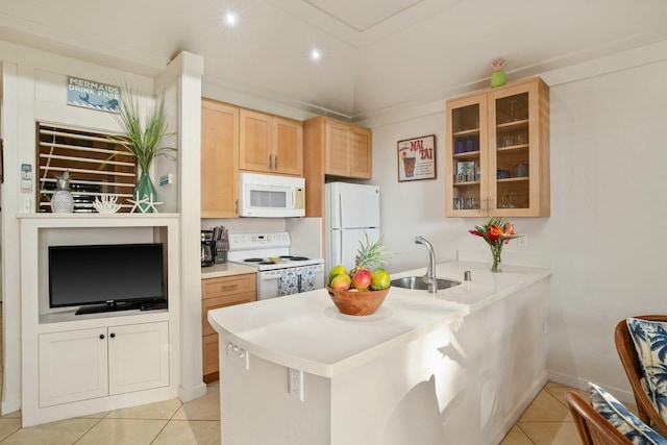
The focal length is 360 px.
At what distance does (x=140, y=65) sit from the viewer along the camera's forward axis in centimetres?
279

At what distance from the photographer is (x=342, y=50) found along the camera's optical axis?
11.4 ft

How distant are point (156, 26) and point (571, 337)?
157 inches

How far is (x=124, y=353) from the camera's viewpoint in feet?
8.33

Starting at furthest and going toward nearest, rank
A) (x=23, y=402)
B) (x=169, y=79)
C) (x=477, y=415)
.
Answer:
(x=169, y=79) → (x=23, y=402) → (x=477, y=415)

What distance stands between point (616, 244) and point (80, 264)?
390 cm

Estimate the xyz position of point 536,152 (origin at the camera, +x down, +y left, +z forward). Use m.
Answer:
(-0.54, -1.57, 2.79)

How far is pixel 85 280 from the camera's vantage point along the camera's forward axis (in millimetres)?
2578

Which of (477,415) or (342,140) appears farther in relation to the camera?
(342,140)

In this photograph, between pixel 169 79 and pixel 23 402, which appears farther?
pixel 169 79

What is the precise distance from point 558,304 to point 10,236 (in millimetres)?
4101

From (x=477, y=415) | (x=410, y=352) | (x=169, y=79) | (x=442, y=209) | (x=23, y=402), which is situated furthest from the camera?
(x=442, y=209)

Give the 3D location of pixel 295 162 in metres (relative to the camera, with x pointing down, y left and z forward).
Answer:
(-0.64, 0.41, 3.85)

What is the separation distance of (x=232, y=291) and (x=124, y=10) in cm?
219

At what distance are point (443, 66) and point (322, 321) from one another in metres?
2.81

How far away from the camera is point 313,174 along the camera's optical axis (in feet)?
12.6

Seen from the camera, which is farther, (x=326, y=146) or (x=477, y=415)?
(x=326, y=146)

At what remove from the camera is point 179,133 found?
268cm

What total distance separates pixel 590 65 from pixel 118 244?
3.85m

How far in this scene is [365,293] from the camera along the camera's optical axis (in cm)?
147

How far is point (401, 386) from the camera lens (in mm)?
1375

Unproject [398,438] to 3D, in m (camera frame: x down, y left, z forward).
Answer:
(0.81, -0.24, 1.35)

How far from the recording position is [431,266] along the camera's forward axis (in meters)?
2.05
